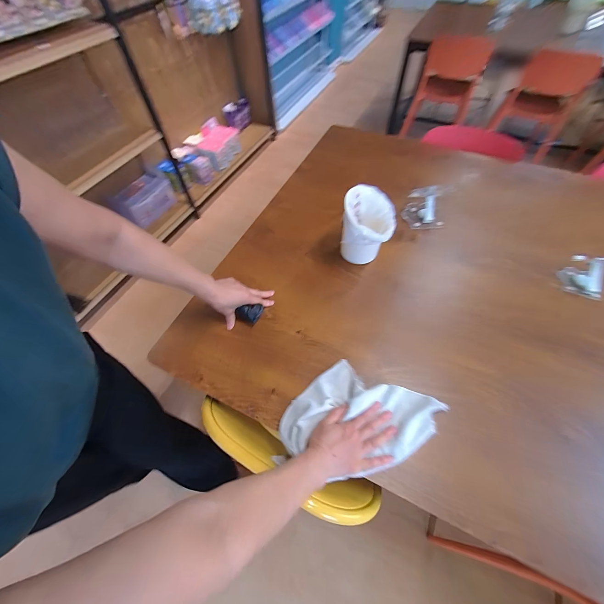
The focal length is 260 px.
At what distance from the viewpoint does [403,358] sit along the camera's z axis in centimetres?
60.5

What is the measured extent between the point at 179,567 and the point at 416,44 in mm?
2722

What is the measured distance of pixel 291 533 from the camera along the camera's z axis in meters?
1.02

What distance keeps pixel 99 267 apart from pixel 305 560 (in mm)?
1833

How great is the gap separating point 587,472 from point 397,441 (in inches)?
13.34

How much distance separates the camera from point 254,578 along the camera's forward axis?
95.4cm

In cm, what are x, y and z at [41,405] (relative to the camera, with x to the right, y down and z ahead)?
(-22.0, 8.7, 21.7)

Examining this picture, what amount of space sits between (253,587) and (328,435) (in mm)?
945

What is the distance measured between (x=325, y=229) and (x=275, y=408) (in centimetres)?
56.0

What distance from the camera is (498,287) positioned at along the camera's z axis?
2.270 feet

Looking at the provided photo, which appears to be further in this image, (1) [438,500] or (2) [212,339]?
(2) [212,339]

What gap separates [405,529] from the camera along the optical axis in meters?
0.99

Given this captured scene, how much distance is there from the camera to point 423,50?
5.826 ft

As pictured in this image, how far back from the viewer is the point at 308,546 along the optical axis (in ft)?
3.22

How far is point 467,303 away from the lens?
671 mm

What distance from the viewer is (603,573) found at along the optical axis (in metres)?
0.40

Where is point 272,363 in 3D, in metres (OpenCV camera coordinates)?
(-0.067, 0.143, 0.595)

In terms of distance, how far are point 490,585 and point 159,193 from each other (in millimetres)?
2501

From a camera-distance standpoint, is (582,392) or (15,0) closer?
(582,392)

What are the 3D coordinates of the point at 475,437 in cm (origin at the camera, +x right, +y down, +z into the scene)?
(34.1, 26.6, 50.7)

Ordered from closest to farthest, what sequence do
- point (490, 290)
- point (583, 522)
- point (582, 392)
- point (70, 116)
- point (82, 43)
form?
point (583, 522)
point (582, 392)
point (490, 290)
point (82, 43)
point (70, 116)

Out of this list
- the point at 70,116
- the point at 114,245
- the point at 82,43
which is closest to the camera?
the point at 114,245

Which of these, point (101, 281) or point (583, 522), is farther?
point (101, 281)
